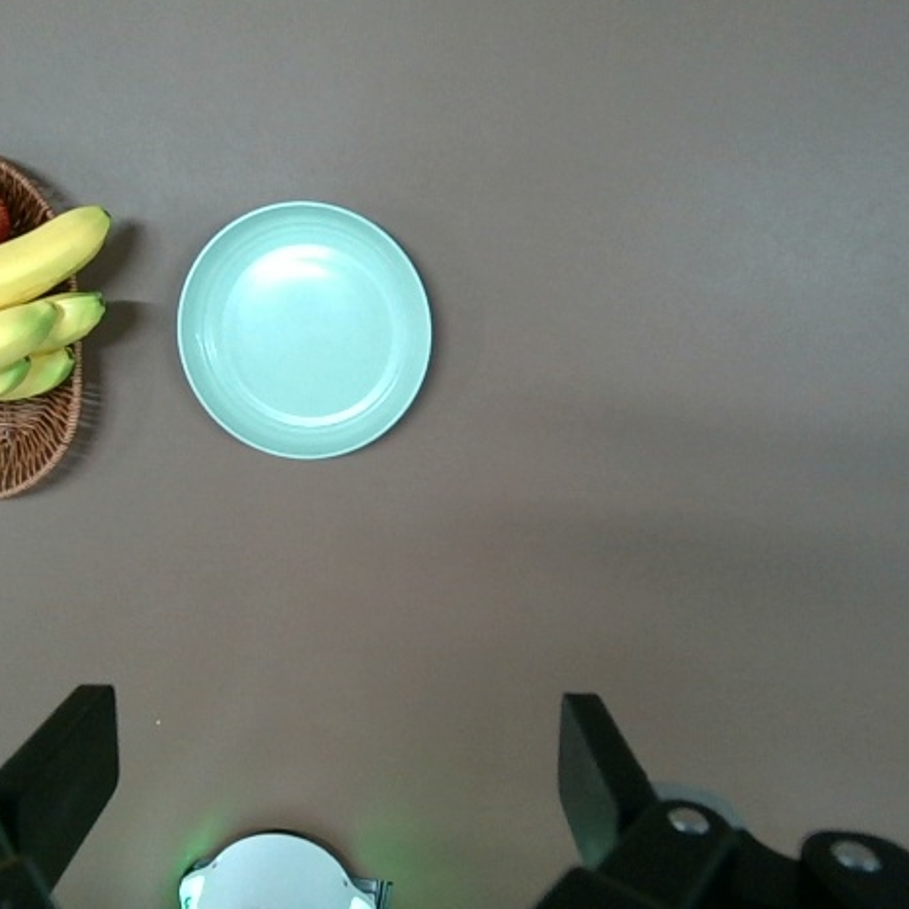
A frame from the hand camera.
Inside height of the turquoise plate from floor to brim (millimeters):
20
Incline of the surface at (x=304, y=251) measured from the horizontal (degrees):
6
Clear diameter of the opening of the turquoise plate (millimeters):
186
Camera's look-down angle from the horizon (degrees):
77
